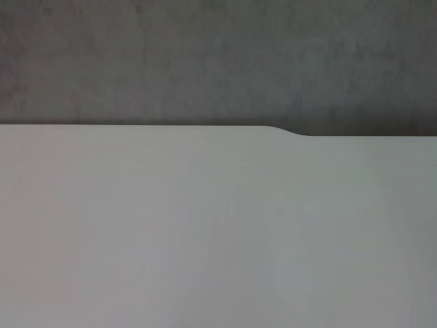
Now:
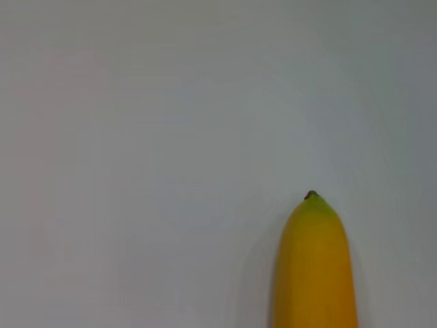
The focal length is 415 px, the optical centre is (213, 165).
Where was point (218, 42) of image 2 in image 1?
[291, 185]
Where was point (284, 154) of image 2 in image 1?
[349, 298]
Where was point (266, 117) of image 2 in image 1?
[333, 260]
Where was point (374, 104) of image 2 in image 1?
[425, 254]
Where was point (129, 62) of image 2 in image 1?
[221, 202]
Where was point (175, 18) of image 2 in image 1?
[255, 161]
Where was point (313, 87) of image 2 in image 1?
[372, 233]
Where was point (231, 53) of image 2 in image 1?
[302, 196]
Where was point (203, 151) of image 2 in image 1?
[283, 290]
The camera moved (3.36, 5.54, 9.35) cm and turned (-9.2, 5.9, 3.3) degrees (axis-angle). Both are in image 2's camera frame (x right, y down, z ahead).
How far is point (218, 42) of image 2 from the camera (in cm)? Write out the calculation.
Same point in image 1: (291, 185)
Lens distortion: small
With the camera's turn undone = (291, 185) rotated by (9.2, -5.9, -3.3) degrees = (247, 115)
Disparity in y = 115 - 42 = 73 px
Pixels from centre = 115 - 165 = -50 px
Depth = (focal length * move down - pixels from centre * move ahead) / disparity = (415 * 5.54 - (-50) * 9.35) / 73 = (2299.1 - (-467.5)) / 73 = 2766.6 / 73 = 37.9 cm
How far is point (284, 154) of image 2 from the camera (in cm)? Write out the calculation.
Same point in image 1: (349, 298)
Lens distortion: small
With the camera's turn undone = (349, 298) rotated by (9.2, -5.9, -3.3) degrees = (304, 219)
Disparity in y = 219 - 154 = 65 px
Pixels from centre = 219 - 165 = 54 px
Depth = (focal length * move down - pixels from centre * move ahead) / disparity = (415 * 5.54 - 54 * 9.35) / 65 = (2299.1 - 504.9) / 65 = 1794.2 / 65 = 27.6 cm
